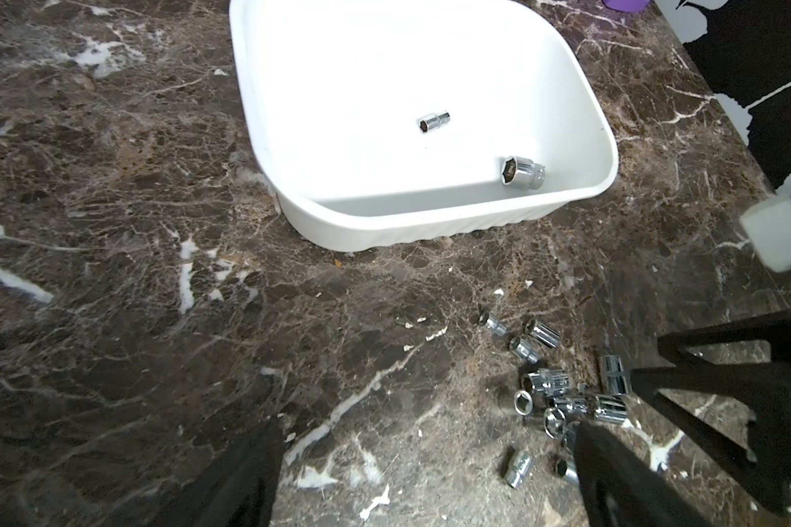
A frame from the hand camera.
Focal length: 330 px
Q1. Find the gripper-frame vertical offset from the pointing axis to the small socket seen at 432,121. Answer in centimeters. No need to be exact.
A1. Up: 6 centimeters.

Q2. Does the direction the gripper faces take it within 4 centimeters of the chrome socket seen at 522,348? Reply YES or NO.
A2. NO.

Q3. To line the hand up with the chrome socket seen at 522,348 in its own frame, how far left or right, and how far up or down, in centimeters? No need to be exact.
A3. Right: 6 centimeters, then down: 7 centimeters.

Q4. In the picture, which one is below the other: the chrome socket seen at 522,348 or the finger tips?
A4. The finger tips.

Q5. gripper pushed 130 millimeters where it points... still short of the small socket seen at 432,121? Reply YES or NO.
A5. YES.

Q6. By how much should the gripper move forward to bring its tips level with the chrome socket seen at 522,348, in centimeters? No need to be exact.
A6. 12 centimeters.

